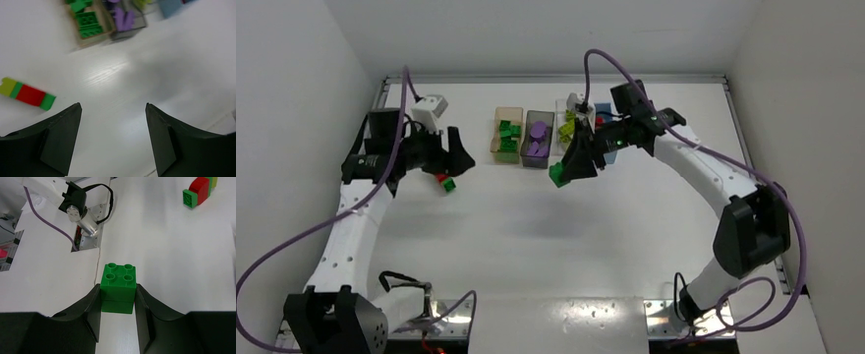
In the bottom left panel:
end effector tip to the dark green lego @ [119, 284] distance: 2.3 centimetres.
